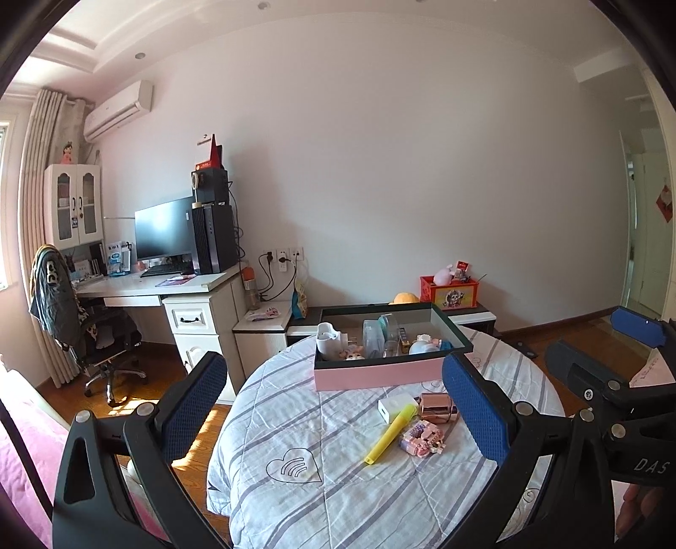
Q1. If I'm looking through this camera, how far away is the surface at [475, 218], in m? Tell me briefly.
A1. The estimated depth of the surface at [475, 218] from the camera is 1.497 metres.

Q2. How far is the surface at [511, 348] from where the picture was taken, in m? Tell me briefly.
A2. The depth of the surface at [511, 348] is 0.449 metres.

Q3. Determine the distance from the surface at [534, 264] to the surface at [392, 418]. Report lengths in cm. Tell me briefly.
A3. Going straight from the surface at [534, 264] to the surface at [392, 418] covers 192.4 centimetres.

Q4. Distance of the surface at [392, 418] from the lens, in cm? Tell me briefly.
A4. Along the camera's viewing axis, the surface at [392, 418] is 31.9 centimetres out.

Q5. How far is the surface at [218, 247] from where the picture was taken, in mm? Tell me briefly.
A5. Seen from the camera, the surface at [218, 247] lies at a depth of 1286 millimetres.

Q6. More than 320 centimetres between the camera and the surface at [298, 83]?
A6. No.

